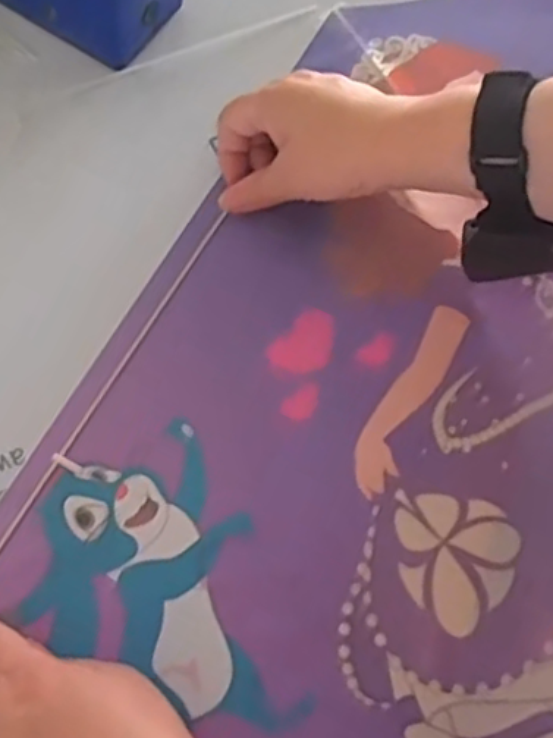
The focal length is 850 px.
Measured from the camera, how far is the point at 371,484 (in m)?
0.452

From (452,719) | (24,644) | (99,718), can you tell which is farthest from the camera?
(452,719)

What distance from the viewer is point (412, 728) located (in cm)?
41.5

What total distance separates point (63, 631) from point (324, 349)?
0.657 ft

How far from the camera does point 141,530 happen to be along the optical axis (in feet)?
1.436

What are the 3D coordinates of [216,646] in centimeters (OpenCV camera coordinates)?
(-3.0, 13.4, 42.1)

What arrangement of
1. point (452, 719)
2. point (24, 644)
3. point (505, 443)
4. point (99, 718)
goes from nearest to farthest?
point (99, 718) < point (24, 644) < point (452, 719) < point (505, 443)

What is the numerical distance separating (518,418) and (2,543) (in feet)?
0.912

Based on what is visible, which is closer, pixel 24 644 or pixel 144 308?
pixel 24 644

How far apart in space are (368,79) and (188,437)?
25.8 cm

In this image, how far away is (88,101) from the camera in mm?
516

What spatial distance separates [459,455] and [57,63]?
0.344m

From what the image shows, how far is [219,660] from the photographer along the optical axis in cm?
41.9

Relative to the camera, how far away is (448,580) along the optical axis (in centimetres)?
43.7

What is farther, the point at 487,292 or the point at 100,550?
the point at 487,292

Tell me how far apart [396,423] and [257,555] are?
103 mm

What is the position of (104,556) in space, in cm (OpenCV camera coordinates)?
(-8.8, 9.5, 43.2)

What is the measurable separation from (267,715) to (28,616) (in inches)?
4.91

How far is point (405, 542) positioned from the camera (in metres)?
0.443

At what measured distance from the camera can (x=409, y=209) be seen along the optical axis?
1.659 ft

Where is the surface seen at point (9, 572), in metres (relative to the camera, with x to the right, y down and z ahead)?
(-0.135, 0.102, 0.425)

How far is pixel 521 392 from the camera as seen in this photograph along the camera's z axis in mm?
469

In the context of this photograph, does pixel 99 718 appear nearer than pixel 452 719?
Yes
